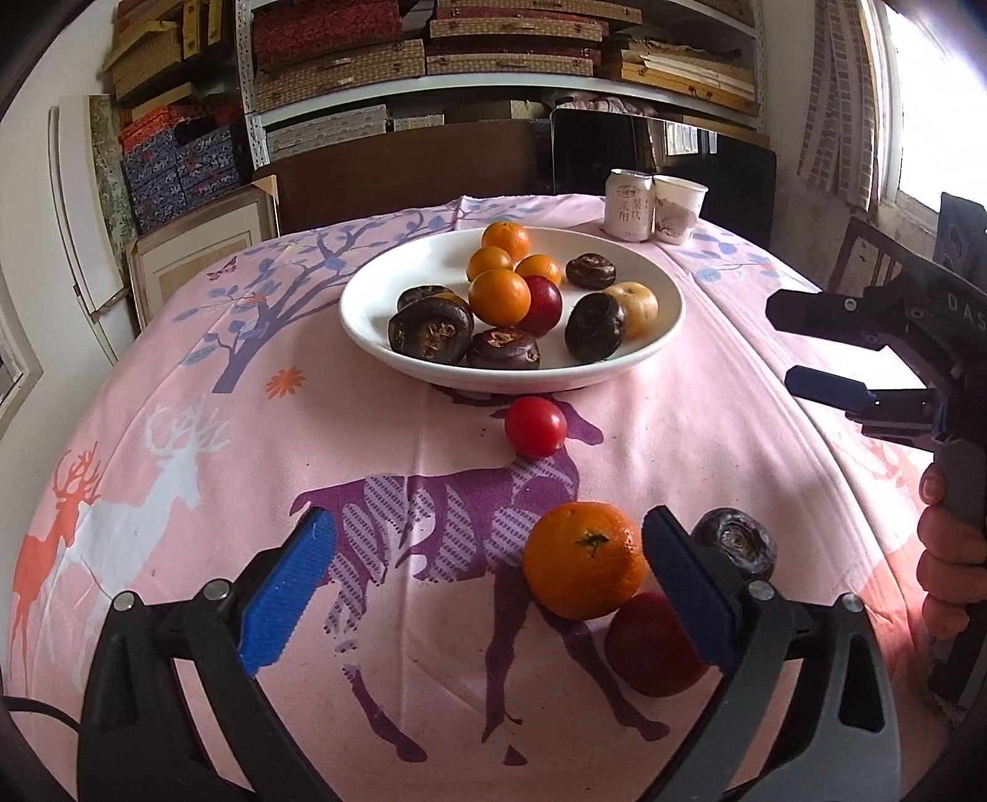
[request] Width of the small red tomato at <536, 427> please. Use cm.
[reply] Around 2.9cm
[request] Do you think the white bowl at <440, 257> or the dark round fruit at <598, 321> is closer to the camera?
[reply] The dark round fruit
